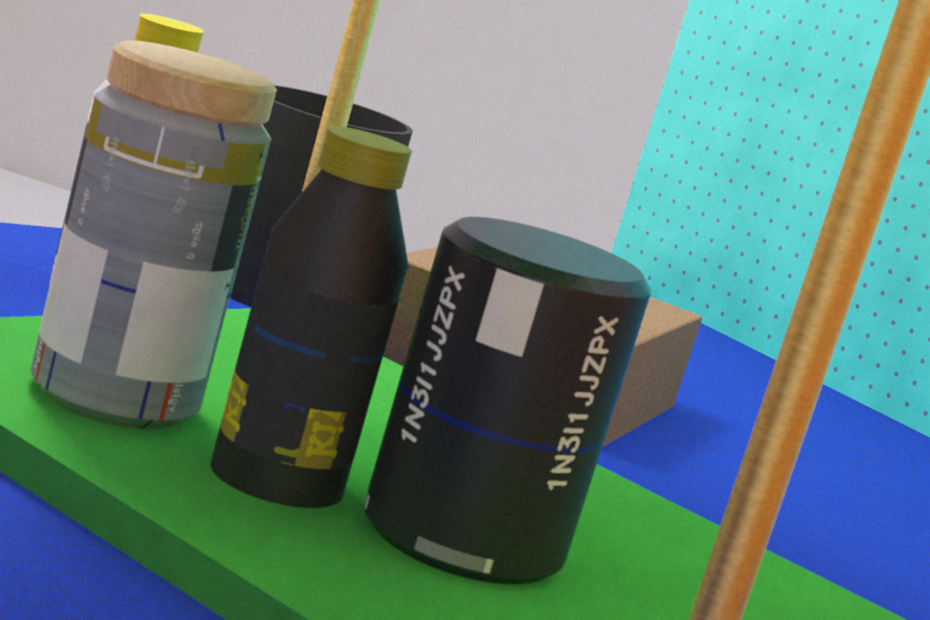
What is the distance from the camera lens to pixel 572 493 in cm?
58.9

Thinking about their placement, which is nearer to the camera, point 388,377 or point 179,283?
point 179,283

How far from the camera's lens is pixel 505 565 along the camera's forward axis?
0.583 meters

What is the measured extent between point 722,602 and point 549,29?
3.805 metres

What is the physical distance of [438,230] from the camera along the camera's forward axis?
4301 millimetres

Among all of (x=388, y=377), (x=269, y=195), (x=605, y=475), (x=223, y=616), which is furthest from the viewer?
(x=269, y=195)

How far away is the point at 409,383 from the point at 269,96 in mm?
117

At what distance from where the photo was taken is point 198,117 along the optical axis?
60.4 centimetres

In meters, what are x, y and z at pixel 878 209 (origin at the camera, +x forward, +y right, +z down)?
(0.411, 0.097, -0.024)

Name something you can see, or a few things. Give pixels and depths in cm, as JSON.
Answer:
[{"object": "bottle", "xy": [318, 327], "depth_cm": 58.8}]

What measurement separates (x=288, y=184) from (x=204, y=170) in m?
0.275

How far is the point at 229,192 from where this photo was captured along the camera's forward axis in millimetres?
616

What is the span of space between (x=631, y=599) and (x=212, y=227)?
0.645 ft

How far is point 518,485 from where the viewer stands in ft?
1.888

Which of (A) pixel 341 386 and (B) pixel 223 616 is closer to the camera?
(B) pixel 223 616

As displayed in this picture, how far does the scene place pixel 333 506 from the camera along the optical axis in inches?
24.25

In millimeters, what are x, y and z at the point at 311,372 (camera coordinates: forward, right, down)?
(591, -52, 21)

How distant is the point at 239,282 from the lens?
2.943 feet
